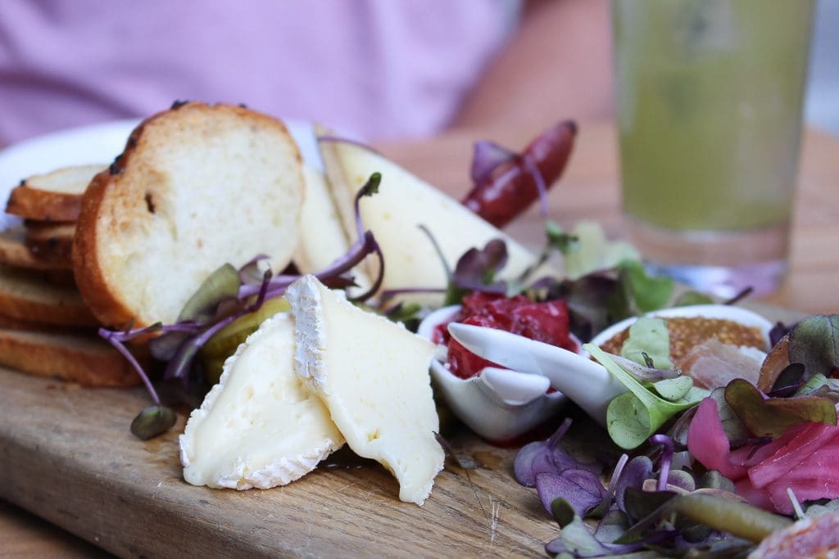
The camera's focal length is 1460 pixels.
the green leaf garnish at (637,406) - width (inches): 0.9
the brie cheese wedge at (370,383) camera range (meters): 0.382
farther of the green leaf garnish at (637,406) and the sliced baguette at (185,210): sliced baguette
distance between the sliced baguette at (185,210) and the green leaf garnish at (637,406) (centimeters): 15.3
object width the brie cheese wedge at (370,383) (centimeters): 3.2
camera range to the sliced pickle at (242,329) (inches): 16.6
